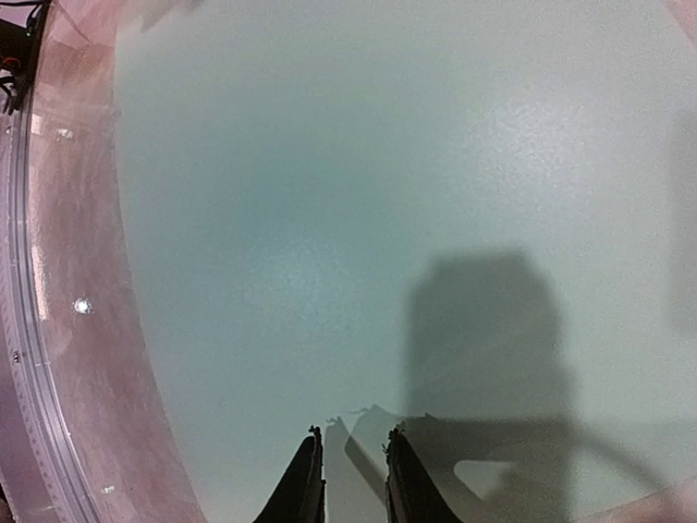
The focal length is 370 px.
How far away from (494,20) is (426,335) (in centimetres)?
9.4

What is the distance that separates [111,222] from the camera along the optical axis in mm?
162

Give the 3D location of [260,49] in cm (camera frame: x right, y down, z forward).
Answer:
(-3.4, -8.1, 12.5)

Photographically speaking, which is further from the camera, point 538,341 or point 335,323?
point 335,323

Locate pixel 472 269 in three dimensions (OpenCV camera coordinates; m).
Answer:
(0.031, 0.002, 0.091)

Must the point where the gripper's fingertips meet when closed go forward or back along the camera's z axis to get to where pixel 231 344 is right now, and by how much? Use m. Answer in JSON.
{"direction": "forward", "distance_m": 0.029}

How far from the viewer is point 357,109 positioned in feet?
0.349

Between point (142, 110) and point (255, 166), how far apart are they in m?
0.091

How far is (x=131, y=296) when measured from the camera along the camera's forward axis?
0.150 metres

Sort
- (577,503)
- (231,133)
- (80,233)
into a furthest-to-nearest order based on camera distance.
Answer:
1. (80,233)
2. (231,133)
3. (577,503)

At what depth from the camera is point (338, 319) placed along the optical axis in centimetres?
10.6

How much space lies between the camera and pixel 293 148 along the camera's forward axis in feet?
0.378

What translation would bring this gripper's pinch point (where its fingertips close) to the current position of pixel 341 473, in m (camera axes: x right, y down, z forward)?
(-0.004, 0.014, 0.010)

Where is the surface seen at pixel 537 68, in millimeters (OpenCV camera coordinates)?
(52, -53, 85)

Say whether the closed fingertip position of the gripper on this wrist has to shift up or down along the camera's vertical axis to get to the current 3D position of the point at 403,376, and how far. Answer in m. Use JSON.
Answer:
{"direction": "up", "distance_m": 0.021}

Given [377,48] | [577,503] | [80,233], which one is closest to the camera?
[577,503]

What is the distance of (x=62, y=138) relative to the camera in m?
0.207

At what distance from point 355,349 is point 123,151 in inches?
6.05

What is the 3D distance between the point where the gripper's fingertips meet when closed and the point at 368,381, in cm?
2.0

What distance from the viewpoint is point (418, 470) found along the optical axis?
72 millimetres

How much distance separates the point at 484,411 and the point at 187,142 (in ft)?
0.470

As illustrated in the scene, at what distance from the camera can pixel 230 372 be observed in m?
0.122

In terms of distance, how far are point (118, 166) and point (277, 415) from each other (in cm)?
14.6

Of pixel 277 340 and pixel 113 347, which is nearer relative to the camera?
pixel 277 340

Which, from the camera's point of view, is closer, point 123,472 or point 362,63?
point 362,63

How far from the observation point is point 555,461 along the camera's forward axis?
7.8 centimetres

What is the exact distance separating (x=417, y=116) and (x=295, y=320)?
2.76 inches
